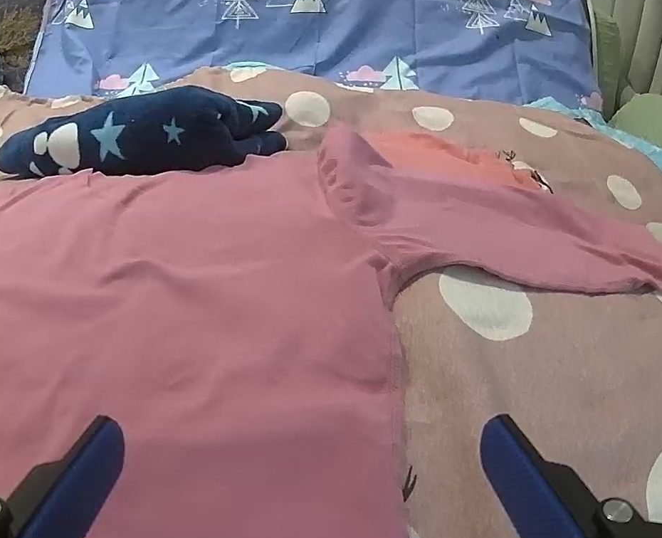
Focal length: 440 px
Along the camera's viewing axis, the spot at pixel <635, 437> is 0.19 metres out.
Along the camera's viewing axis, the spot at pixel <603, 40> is 0.96 metres out.
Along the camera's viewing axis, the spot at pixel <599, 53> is 0.96 metres out.
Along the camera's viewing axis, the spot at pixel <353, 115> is 0.64 metres out.
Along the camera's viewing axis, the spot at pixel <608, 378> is 0.22 metres out.
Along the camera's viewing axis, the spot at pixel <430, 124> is 0.63 metres out.
